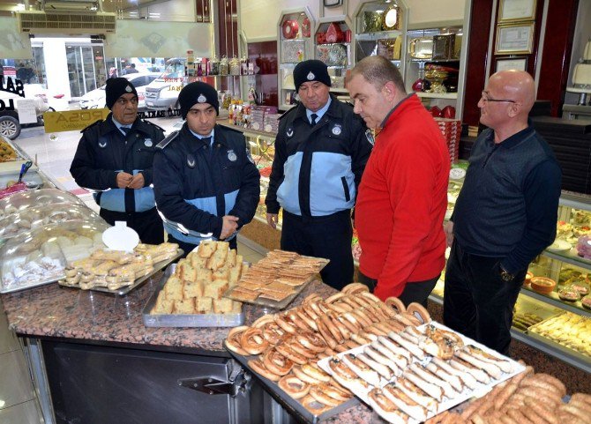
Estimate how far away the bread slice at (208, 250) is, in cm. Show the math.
Endpoints: (196, 248), (216, 248)
Actual size ≈ 9.7 cm
Size in the image = 216 − 196 = 20 px
Focal length ≈ 480 px
Distance = focal length × actual size ÷ size in the image = 480 × 9.7 ÷ 20 = 232.8 cm
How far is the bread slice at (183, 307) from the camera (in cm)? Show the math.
Endpoints: (174, 306), (195, 306)
Actual size ≈ 8.6 cm
Size in the image = 195 − 174 = 21 px
Distance = focal length × actual size ÷ size in the image = 480 × 8.6 ÷ 21 = 196.6 cm
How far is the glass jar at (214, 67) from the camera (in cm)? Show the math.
Endpoints: (214, 58), (214, 75)
Actual size ≈ 23.8 cm
Size in the image = 75 − 58 = 17 px
Distance = focal length × actual size ÷ size in the image = 480 × 23.8 ÷ 17 = 672.0 cm
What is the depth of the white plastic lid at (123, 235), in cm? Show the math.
Endpoints: (101, 237), (139, 237)
Actual size ≈ 19.5 cm
Size in the image = 139 − 101 = 38 px
Distance = focal length × actual size ÷ size in the image = 480 × 19.5 ÷ 38 = 246.3 cm
